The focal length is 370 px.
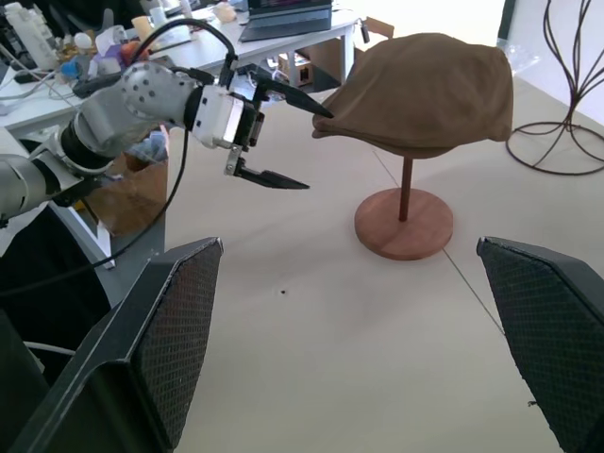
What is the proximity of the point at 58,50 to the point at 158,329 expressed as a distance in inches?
72.70

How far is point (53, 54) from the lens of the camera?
1.414 metres

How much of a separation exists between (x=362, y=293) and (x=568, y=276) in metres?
0.417

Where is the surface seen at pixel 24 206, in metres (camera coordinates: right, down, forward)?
(-0.295, -0.021, 0.395)

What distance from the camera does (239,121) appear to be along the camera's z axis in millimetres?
387

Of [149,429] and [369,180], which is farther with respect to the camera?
[369,180]

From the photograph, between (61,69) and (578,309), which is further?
(61,69)

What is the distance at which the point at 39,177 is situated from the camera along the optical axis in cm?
41.3

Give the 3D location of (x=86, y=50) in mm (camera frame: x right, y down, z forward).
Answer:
(-794, -656, 1379)

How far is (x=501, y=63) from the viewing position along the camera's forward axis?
392 mm

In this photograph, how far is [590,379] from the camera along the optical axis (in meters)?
0.066

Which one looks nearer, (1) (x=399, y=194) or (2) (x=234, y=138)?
(2) (x=234, y=138)

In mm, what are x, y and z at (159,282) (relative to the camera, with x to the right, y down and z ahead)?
(-26, 11, 69)

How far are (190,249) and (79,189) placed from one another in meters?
0.448

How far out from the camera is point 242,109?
15.06 inches

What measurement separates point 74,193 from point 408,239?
440mm

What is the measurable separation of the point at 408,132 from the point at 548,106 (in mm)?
543

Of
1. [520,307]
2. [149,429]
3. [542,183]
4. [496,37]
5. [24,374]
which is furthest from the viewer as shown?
[496,37]

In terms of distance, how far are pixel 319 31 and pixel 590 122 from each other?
3.199 ft

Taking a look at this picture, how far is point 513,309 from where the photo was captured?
0.088 metres

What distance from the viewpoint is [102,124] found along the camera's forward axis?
40.2 cm

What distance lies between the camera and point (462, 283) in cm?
46.7

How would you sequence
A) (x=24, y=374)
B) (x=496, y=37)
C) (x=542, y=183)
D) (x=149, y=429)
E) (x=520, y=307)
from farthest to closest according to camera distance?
(x=496, y=37) > (x=542, y=183) > (x=24, y=374) > (x=520, y=307) > (x=149, y=429)
